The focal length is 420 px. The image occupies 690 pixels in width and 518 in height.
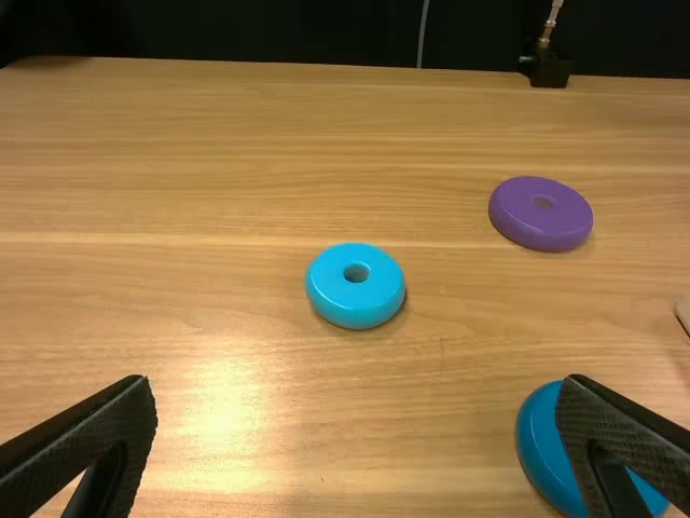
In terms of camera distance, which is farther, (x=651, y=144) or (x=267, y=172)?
(x=651, y=144)

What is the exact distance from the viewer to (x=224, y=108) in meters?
0.46

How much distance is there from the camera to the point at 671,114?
1.630ft

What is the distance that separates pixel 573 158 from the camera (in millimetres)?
414

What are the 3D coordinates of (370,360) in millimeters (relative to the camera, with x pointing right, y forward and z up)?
(12, 240, -59)

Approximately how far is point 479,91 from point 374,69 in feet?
0.46

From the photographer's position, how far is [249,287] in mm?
276

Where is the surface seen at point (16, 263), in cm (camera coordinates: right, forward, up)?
(-22.5, 28.2, -0.5)

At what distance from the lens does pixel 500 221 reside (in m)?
0.32

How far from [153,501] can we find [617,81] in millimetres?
685

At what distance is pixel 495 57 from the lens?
563 mm

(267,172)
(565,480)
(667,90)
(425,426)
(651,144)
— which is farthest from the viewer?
(667,90)

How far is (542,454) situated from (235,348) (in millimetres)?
166

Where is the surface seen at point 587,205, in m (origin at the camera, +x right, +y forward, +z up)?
(0.185, 0.325, 0.040)

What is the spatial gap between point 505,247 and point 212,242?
0.706 ft

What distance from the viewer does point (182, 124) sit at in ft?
1.41

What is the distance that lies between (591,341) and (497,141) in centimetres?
24.3

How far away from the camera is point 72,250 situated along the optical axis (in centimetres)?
29.3

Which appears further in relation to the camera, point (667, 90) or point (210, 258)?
point (667, 90)

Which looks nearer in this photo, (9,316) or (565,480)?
(565,480)

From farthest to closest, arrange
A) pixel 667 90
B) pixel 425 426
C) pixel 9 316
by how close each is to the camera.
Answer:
pixel 667 90
pixel 9 316
pixel 425 426

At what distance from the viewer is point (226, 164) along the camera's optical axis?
379mm

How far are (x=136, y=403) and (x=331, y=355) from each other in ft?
0.56
